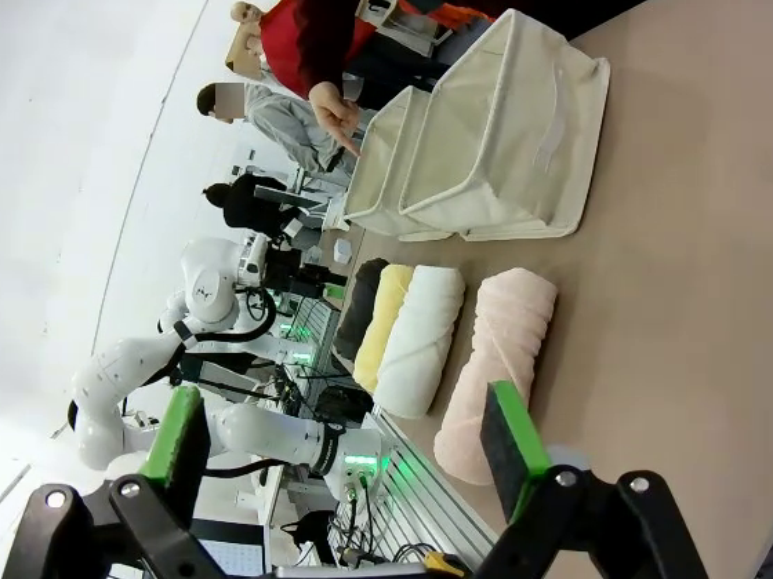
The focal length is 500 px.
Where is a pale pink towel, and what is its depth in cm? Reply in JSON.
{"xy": [515, 301], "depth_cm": 47.2}
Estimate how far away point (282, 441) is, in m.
1.06
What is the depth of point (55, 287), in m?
4.44
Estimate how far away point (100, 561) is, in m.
0.08
